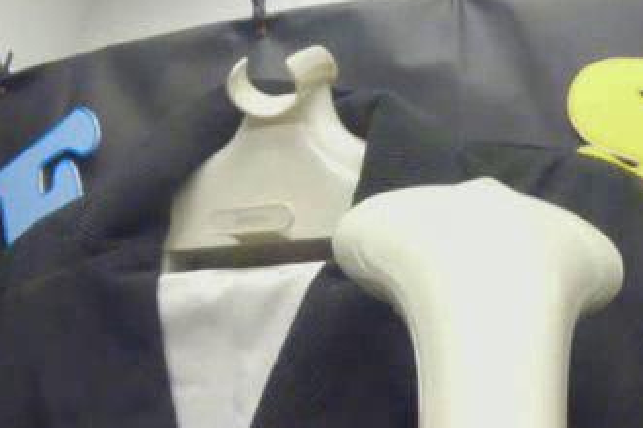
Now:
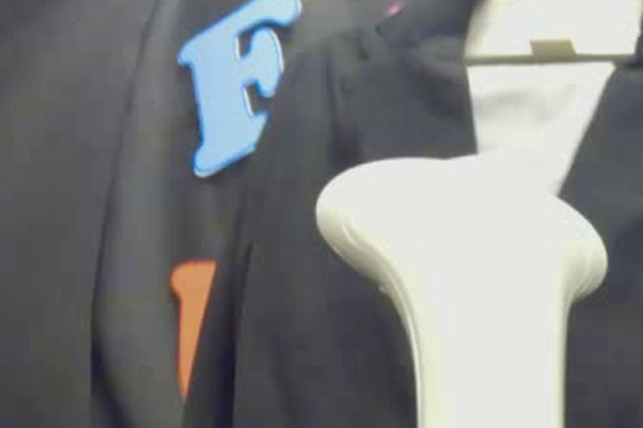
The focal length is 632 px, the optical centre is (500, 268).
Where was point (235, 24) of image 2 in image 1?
[39, 153]
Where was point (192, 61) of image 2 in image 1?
[0, 195]
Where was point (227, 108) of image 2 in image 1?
hidden
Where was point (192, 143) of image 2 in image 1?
hidden
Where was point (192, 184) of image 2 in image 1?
hidden
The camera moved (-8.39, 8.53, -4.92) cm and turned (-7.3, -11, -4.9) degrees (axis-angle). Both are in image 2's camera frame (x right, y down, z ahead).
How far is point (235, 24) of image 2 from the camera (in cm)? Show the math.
Match in image 1: (39, 153)
Lens distortion: too large to triangulate
Estimated depth ≈ 79.6 cm
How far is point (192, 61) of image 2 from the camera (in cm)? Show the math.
Match in image 1: (0, 195)
Lens distortion: too large to triangulate
Estimated depth ≈ 80.8 cm
